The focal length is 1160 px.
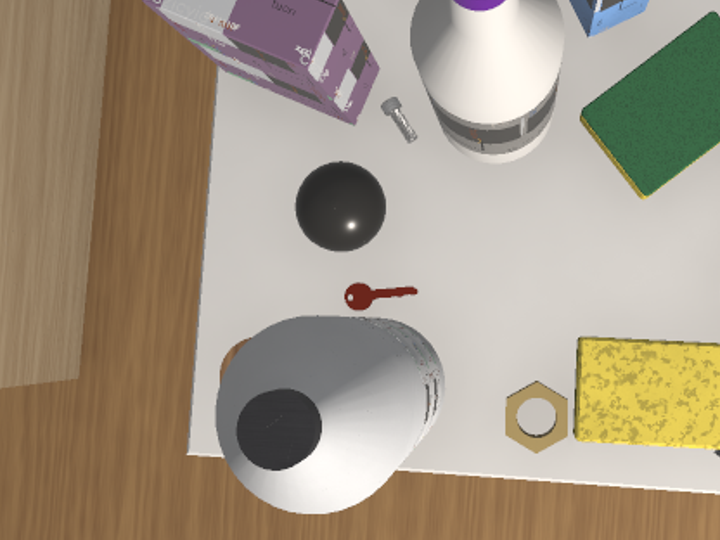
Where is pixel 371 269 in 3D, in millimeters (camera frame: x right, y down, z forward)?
(7, -1, 756)

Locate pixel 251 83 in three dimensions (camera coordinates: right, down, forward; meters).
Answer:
(-0.071, -0.123, 0.772)

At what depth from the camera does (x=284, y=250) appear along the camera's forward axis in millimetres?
764

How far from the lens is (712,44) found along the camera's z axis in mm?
705

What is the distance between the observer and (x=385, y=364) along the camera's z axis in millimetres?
511

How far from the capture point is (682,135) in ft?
2.31

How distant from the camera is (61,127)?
144.3cm

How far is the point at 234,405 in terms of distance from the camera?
0.50 metres

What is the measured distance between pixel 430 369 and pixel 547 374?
0.12 meters

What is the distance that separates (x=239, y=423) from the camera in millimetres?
446

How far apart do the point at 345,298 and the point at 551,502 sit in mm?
802

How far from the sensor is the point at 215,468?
152.5 cm

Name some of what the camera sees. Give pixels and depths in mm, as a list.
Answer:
- key [371,295]: 752 mm
